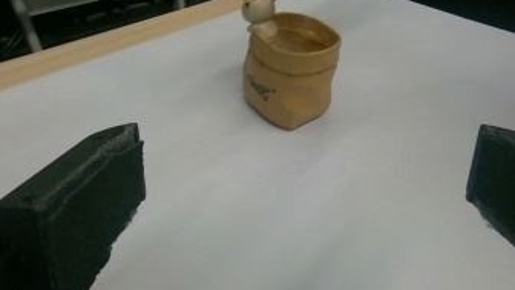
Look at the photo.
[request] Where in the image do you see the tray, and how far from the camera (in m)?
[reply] I'd need a view that shows the tray, and this one doesn't.
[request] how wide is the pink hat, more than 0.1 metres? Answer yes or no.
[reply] I can't see the pink hat here.
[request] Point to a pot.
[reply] 291,77
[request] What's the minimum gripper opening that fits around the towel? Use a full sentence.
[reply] No towel in view, so I can't say.
